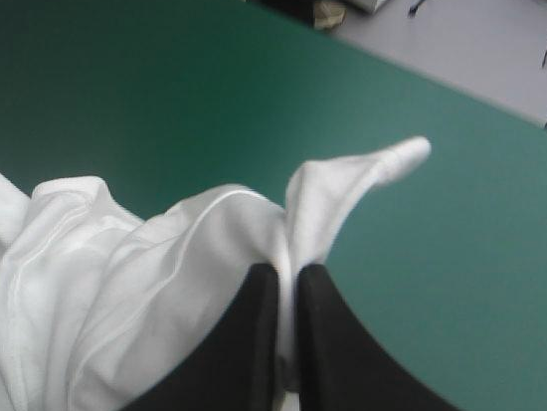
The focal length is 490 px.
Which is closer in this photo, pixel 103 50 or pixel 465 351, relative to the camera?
pixel 465 351

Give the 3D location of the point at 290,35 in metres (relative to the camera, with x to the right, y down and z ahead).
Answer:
(0.023, -0.225, 0.638)

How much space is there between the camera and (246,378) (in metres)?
0.074

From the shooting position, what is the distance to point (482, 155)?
550 mm

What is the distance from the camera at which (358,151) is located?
1.758 feet

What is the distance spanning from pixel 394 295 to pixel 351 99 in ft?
0.815

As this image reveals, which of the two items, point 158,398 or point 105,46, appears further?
point 105,46

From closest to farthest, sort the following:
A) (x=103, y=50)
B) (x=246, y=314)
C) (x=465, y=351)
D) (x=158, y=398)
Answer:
1. (x=158, y=398)
2. (x=246, y=314)
3. (x=465, y=351)
4. (x=103, y=50)

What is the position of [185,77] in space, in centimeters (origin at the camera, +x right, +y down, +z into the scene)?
(-10.4, -15.1, 57.2)

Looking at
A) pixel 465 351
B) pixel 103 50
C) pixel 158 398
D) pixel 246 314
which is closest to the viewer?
pixel 158 398

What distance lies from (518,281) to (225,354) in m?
0.459

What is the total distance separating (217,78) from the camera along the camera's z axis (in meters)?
0.577

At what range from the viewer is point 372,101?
584 mm

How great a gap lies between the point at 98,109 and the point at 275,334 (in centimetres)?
48.4

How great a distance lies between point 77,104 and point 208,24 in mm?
206

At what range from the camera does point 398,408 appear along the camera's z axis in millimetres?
66

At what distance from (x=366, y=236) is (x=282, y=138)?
14.3cm

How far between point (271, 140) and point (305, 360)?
0.446 metres

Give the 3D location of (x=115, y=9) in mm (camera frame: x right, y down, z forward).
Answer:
(-204, -254, 629)

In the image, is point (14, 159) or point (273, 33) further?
point (273, 33)

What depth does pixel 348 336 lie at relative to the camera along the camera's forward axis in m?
0.087

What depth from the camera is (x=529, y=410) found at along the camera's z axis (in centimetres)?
40.9

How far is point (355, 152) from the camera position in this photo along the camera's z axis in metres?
0.535
